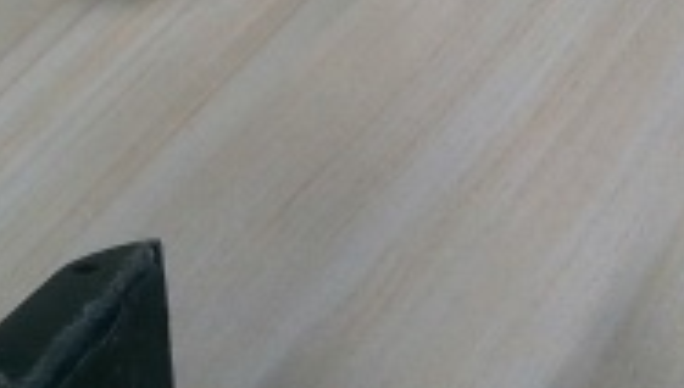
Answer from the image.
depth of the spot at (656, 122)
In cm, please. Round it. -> The spot at (656, 122) sits about 15 centimeters away.
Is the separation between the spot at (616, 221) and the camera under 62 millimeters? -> Nope.
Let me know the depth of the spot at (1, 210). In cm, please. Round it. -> Approximately 14 centimeters.
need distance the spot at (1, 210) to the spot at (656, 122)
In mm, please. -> Somewhere around 119 millimeters.
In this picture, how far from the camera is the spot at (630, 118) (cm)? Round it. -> 15 centimeters.
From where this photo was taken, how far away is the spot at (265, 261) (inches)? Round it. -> The camera is 5 inches from the spot at (265, 261).
